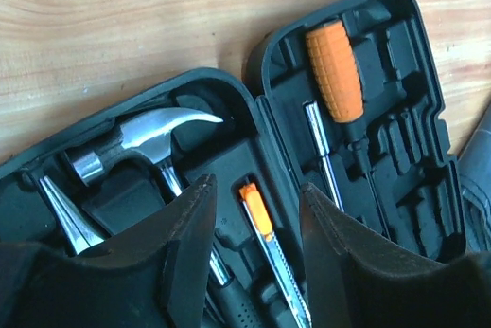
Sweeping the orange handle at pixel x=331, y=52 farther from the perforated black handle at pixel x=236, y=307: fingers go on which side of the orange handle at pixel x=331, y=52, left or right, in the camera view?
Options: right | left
left
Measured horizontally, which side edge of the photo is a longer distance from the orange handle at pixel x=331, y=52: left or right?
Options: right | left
left
